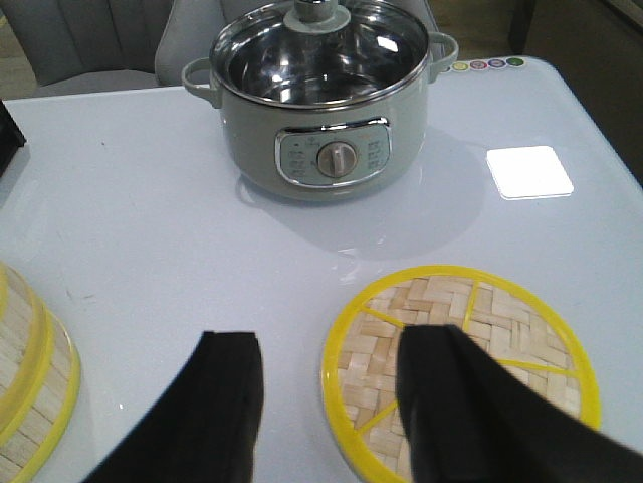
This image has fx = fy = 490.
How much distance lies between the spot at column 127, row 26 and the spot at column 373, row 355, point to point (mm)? Around 1245 mm
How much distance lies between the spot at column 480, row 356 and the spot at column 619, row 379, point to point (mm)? Around 412 mm
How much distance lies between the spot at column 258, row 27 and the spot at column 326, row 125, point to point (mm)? Around 185 mm
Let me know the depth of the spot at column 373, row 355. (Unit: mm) Around 415 mm
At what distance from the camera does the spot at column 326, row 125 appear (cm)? Around 47.7 cm
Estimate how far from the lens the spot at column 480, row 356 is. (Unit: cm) Around 8.9 cm
